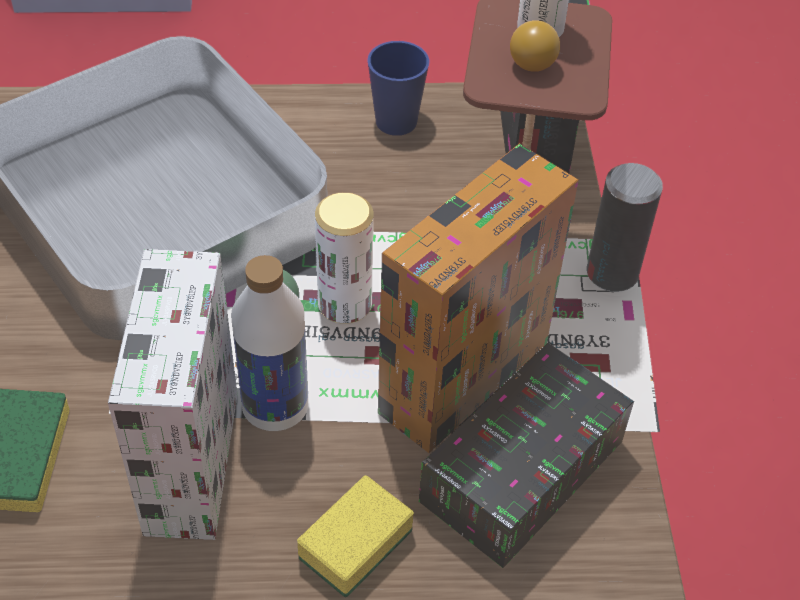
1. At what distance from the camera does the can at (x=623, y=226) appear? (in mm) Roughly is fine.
Approx. 1172 millimetres
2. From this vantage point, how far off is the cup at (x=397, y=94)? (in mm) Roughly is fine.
Approx. 1330 millimetres
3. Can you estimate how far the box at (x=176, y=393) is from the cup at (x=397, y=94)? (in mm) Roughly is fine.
Approx. 530 millimetres
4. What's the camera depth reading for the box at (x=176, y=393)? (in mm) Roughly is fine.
Approx. 915 millimetres
